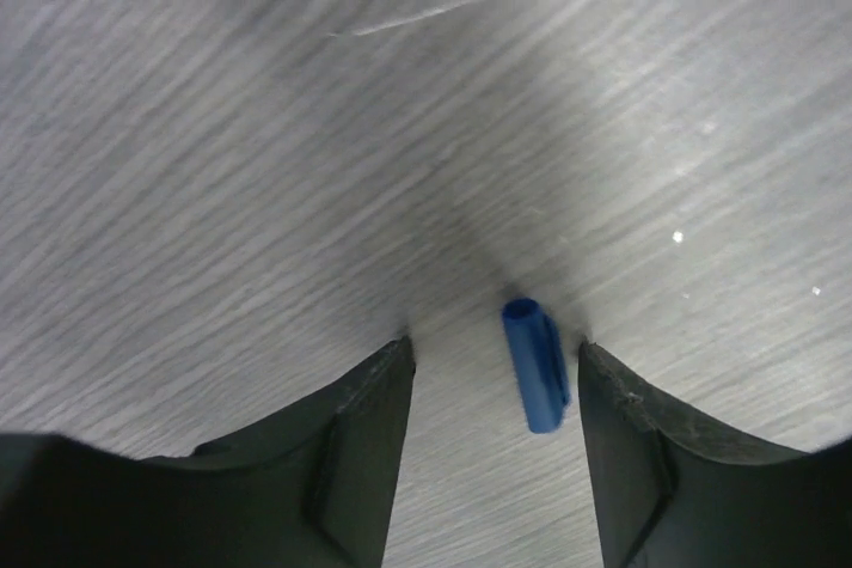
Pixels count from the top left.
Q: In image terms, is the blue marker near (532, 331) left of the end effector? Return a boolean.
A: false
